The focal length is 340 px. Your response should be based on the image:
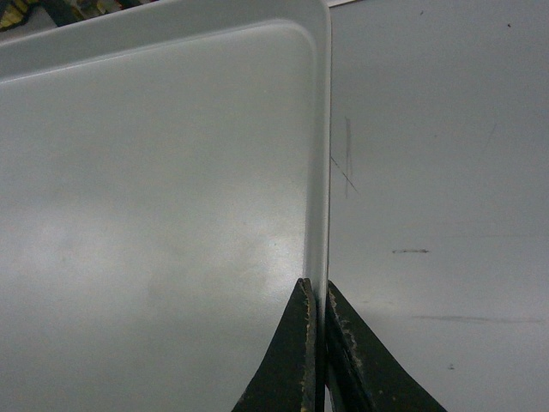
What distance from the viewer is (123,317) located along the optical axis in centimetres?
12.0

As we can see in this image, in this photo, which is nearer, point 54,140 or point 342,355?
point 342,355

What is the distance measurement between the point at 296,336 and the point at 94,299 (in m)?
0.088

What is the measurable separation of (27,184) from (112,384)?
103 mm

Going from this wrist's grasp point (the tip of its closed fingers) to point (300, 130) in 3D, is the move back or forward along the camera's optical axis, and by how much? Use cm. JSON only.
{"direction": "forward", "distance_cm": 2.7}

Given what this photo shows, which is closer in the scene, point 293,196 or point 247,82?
point 293,196

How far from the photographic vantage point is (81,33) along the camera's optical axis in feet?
0.565

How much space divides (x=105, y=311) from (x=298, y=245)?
0.073 metres

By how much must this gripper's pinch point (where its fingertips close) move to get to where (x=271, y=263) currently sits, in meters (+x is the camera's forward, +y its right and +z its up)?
(0.011, -0.012, 0.006)

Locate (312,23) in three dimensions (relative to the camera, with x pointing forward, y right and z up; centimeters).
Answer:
(14.1, 1.3, 7.7)

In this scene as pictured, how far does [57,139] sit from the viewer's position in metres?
0.165

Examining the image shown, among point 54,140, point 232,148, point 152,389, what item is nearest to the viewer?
point 152,389

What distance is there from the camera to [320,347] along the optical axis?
0.282 feet

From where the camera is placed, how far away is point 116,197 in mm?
139

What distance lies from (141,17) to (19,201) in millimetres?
101

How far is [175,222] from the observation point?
5.03 inches

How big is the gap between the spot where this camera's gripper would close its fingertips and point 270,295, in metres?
0.015

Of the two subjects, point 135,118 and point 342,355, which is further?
point 135,118

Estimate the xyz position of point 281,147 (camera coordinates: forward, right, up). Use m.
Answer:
(0.128, 0.000, 0.024)

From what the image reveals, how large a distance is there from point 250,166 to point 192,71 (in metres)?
0.063

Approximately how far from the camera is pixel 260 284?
11.1cm

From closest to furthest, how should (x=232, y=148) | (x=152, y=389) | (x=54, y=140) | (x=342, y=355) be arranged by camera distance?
(x=342, y=355) → (x=152, y=389) → (x=232, y=148) → (x=54, y=140)

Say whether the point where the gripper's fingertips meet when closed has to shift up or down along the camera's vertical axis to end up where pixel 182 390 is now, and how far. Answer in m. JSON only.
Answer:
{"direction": "down", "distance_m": 0.032}

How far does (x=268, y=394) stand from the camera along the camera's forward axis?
6.1cm

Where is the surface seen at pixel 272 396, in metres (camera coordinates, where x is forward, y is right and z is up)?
(0.061, -0.002, -0.033)

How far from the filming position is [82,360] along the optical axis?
118 mm
